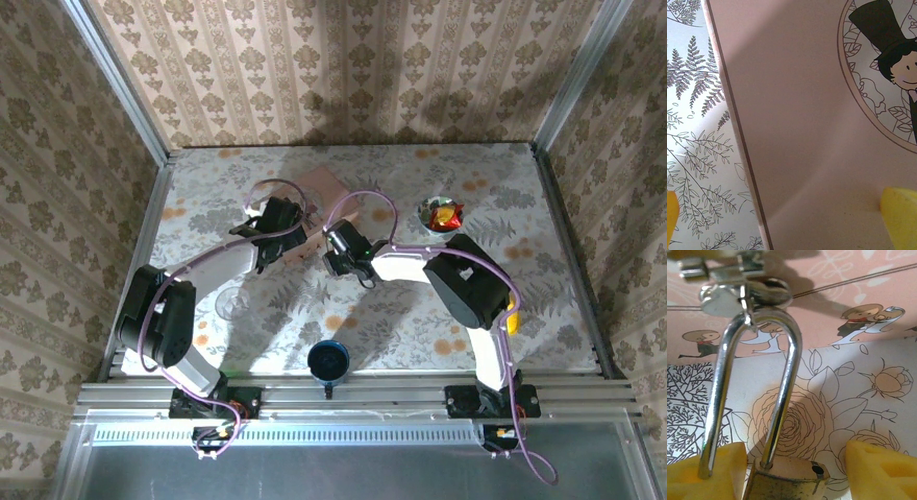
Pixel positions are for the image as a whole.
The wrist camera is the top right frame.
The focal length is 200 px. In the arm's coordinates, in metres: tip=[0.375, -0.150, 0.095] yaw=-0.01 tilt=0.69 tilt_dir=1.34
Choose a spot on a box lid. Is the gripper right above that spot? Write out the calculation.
Box lid: at (815, 104)
Spot straight below the gripper: (776, 197)
Offset right in the image ~ 0.022 m
Offset up in the image ~ 0.048 m
Image right, in the arm's axes = (cos(yaw), sin(yaw)) = (cos(-0.01), sin(-0.01)) = (1.000, -0.010)
Image up, in the arm's axes = (-sin(yaw), cos(yaw)) = (0.010, 1.000)
Move = offset right * image right + offset up * image up = 0.022 * (1.000, -0.010) + 0.048 * (0.010, 1.000) = (0.022, 0.048) m
Target = tip + move = (0.375, -0.150) + (0.022, 0.048) = (0.397, -0.102) m
Length of the move = sqrt(0.022**2 + 0.048**2) = 0.053 m
Lined up (within 0.02 m)? 0.053 >= 0.02, so no
